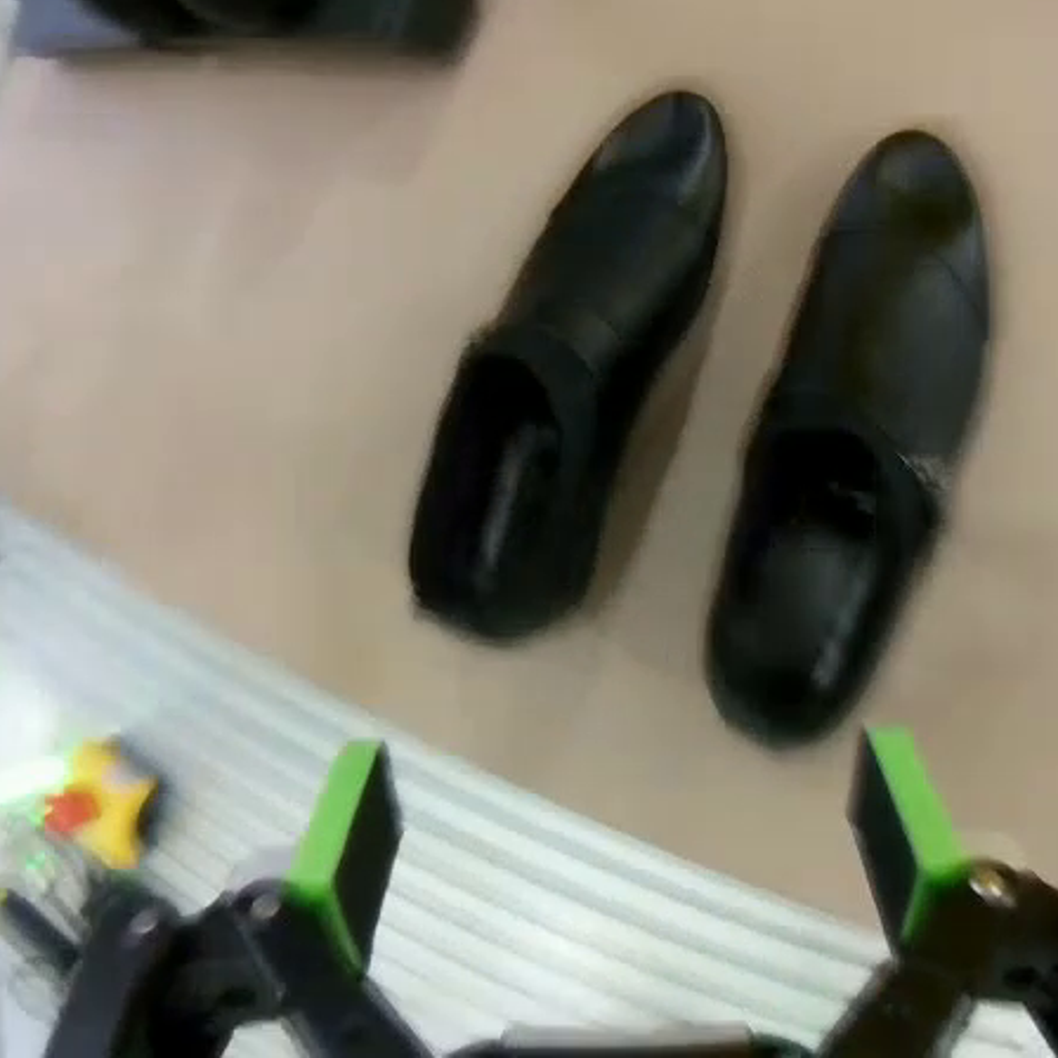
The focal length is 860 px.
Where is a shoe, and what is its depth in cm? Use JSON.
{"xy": [551, 383], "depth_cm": 31.9}
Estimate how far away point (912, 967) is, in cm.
8.1
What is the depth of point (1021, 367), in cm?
36.0
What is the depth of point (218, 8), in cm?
36.3
